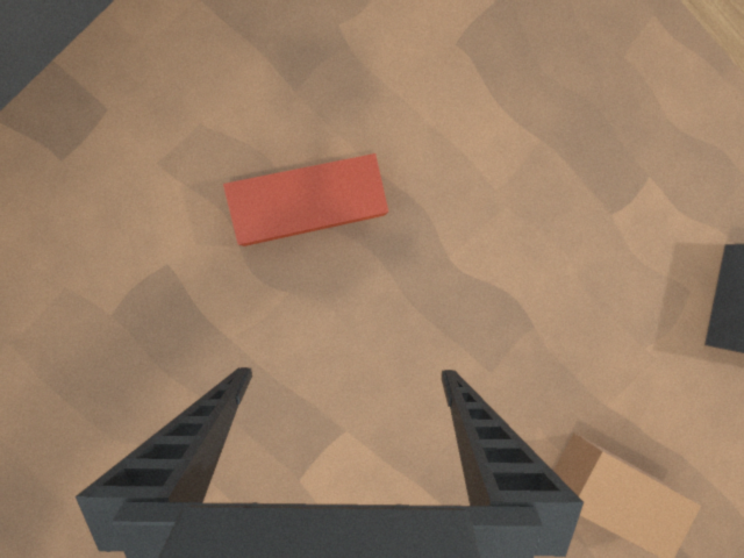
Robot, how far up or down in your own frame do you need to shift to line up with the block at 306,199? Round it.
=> 4 cm up
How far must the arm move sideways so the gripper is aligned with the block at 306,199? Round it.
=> 4 cm to the left
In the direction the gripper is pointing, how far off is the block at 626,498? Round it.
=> 8 cm
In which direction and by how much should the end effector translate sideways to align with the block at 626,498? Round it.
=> 21 cm to the right
